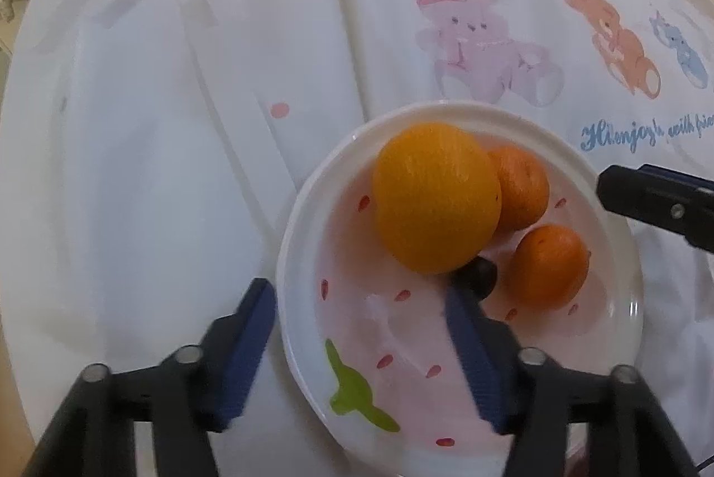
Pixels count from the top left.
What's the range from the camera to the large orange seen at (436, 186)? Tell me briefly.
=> In this image, the depth of the large orange seen at (436, 186) is roughly 124 mm.
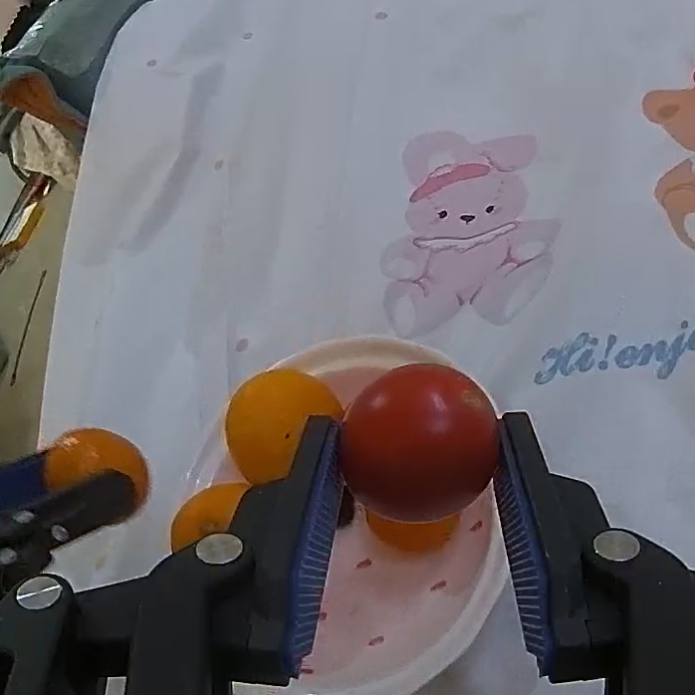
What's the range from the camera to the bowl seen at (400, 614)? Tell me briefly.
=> In this image, the depth of the bowl seen at (400, 614) is roughly 250 mm.
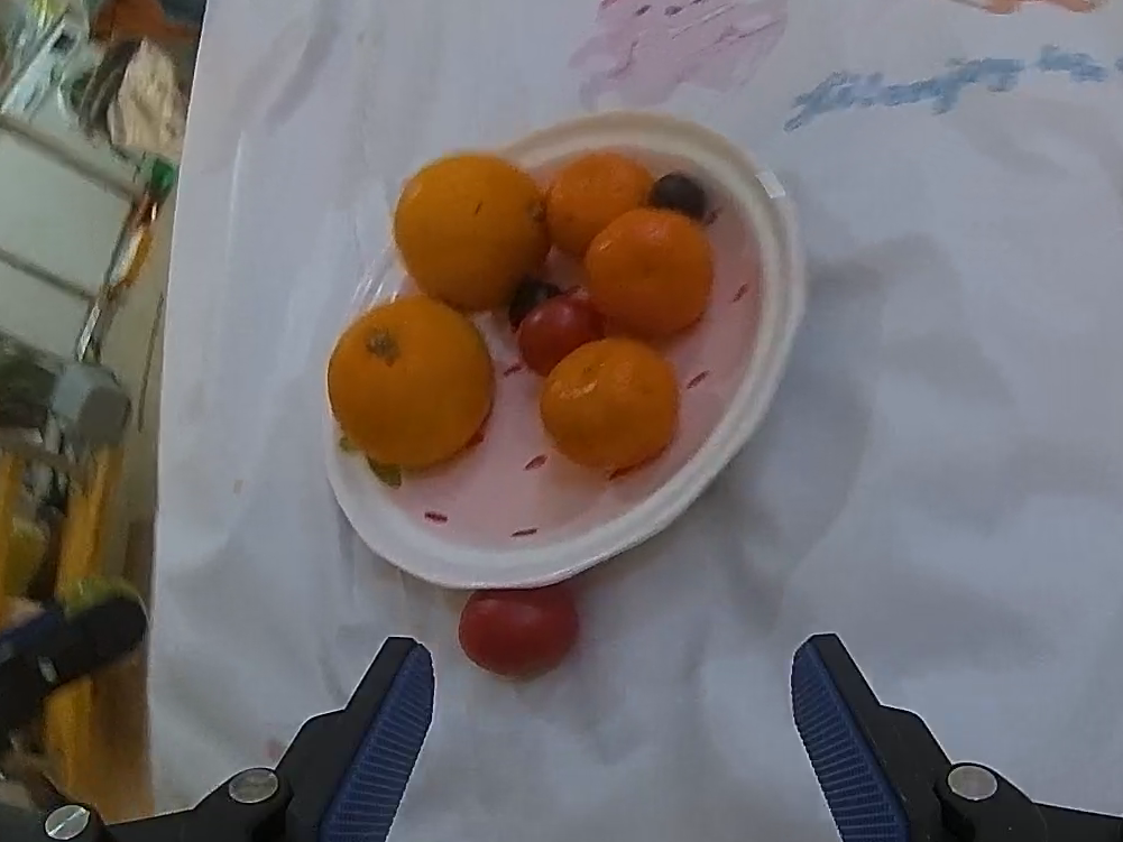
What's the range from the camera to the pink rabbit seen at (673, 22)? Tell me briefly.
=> In this image, the depth of the pink rabbit seen at (673, 22) is roughly 281 mm.
